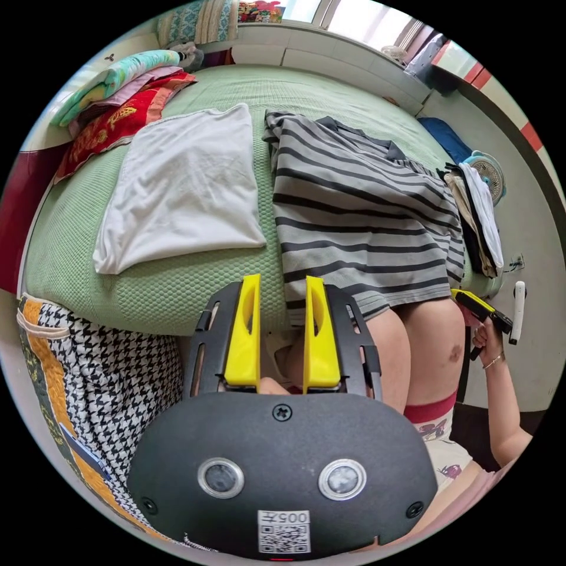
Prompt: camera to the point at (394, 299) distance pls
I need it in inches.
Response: 11.0 in

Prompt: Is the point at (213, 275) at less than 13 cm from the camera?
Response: no

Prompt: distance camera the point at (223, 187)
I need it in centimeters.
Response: 24.1 cm

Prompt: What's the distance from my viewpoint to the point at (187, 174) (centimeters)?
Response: 22.2 cm

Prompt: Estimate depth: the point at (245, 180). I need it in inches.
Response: 9.7 in

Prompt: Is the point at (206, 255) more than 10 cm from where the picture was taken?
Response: yes

